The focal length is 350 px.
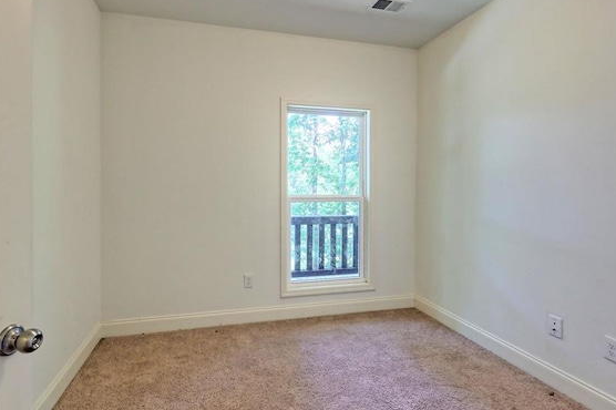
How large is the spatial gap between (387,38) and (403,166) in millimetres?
1162

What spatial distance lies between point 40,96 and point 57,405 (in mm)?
1572

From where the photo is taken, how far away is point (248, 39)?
116 inches

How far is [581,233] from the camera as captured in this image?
191 centimetres

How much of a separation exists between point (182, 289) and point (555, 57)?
303 cm

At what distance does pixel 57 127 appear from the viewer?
6.31ft

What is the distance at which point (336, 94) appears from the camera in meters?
3.17

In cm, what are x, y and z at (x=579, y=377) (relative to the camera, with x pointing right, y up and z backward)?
(148, -94, -191)

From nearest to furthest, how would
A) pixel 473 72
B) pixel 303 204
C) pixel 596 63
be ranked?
pixel 596 63 < pixel 473 72 < pixel 303 204

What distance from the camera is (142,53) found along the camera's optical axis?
274 centimetres

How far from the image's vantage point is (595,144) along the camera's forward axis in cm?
183

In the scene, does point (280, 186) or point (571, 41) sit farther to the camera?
point (280, 186)

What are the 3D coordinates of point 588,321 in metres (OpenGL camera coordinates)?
(1.50, -0.62, -1.87)

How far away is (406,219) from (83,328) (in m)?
2.72

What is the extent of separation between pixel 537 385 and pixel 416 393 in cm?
76

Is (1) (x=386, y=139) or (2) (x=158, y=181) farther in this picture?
(1) (x=386, y=139)

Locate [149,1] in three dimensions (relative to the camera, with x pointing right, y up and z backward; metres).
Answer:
(-1.13, 1.44, -2.52)

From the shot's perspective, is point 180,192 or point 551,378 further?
point 180,192

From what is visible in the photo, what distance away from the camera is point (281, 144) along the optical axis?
3.04m

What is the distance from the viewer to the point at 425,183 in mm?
3276

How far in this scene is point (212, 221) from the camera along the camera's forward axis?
115 inches

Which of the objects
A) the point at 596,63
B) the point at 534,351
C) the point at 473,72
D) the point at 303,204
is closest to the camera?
the point at 596,63

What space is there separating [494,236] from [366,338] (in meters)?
1.21
